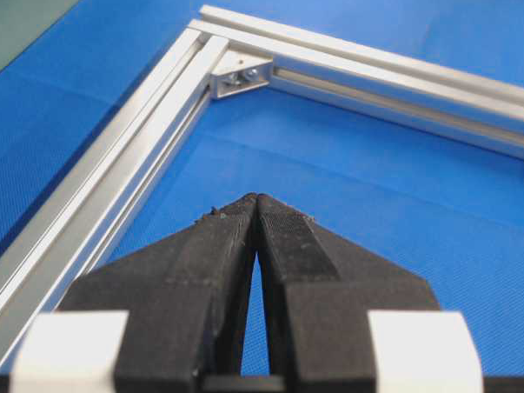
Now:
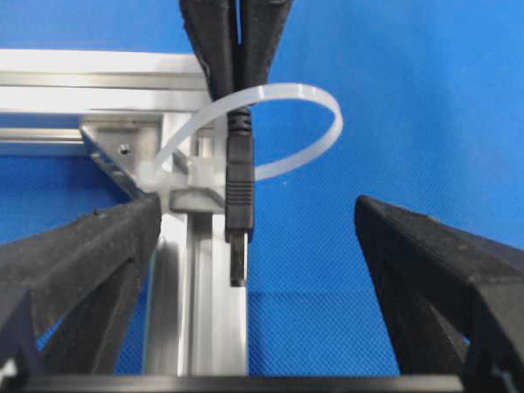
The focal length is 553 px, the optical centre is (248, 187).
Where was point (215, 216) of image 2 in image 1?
out of view
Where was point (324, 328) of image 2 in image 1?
out of view
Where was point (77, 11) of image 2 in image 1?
out of view
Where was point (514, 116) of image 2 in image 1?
out of view
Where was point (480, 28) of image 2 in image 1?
out of view
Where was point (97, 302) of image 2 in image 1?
on the gripper
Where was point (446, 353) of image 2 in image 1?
on the gripper
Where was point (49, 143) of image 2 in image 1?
out of view
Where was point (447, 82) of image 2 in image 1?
out of view
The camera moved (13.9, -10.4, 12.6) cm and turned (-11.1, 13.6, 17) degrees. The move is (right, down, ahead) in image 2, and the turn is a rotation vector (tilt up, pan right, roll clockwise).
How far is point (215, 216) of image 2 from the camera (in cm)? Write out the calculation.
In image 1: out of view, so can't triangulate
Estimated depth ≈ 18.1 cm
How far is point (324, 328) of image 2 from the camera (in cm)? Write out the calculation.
In image 1: out of view, so can't triangulate
Estimated depth ≈ 19.0 cm
